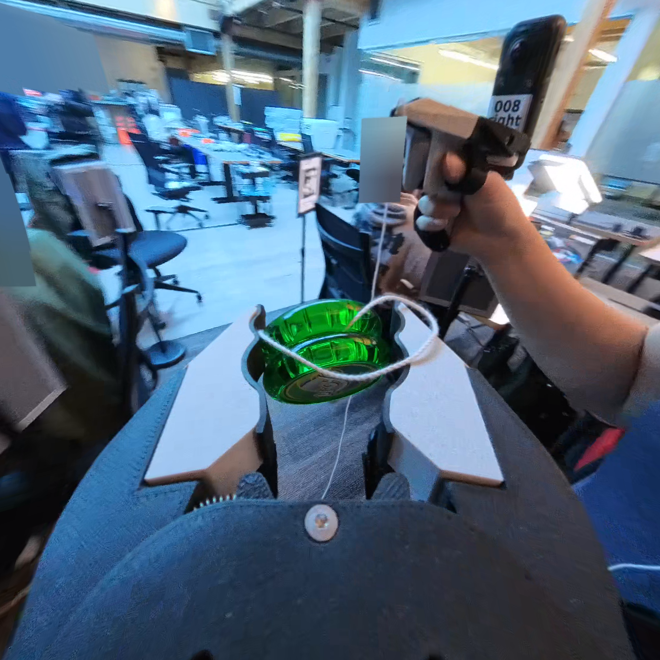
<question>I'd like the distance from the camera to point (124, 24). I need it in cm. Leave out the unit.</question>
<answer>493.1</answer>
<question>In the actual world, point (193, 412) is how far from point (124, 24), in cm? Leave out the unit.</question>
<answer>815.6</answer>
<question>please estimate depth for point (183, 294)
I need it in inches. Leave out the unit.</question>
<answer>93.1</answer>
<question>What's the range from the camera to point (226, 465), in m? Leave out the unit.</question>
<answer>0.065</answer>
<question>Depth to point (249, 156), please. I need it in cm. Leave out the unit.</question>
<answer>367.5</answer>
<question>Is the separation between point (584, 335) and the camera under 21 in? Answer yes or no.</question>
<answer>Yes.</answer>
